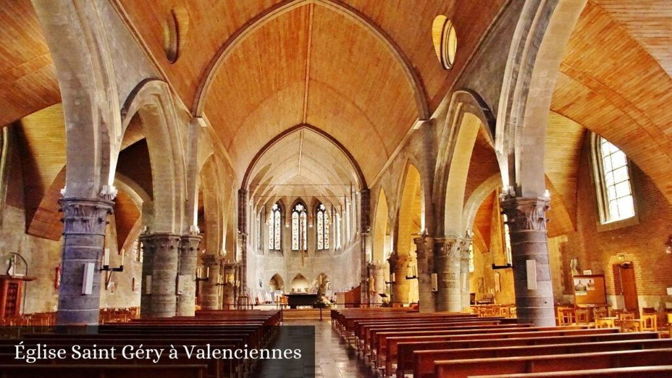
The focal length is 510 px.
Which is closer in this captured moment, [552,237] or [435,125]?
[435,125]

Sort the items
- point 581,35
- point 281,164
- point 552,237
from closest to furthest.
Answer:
1. point 581,35
2. point 552,237
3. point 281,164

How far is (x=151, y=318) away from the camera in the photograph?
12367mm

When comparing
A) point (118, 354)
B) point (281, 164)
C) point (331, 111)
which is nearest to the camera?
point (118, 354)

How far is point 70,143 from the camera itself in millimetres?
9539

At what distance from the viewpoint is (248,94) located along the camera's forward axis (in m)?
21.0

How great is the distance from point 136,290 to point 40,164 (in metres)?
12.0

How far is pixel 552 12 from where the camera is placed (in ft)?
29.9

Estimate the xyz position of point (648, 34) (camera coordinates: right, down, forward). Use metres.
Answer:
(6.12, -3.03, 10.04)

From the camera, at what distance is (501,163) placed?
11273 mm

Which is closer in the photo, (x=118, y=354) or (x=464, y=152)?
(x=118, y=354)

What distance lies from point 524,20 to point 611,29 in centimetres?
181

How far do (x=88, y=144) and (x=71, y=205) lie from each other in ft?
3.91

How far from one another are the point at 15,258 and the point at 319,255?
31280 mm

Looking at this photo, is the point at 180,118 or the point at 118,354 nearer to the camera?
the point at 118,354

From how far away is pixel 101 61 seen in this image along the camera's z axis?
957 cm

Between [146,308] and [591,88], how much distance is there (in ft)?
42.4

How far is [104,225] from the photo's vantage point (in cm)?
971

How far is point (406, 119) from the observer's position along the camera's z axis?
19.5 metres

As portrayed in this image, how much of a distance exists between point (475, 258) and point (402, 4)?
54.6 feet

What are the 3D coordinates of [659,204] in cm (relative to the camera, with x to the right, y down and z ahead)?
(930, 44, 1470)

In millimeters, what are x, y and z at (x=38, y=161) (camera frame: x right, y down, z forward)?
(-10107, -947, 17375)

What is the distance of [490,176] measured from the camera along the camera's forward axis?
20.6 metres
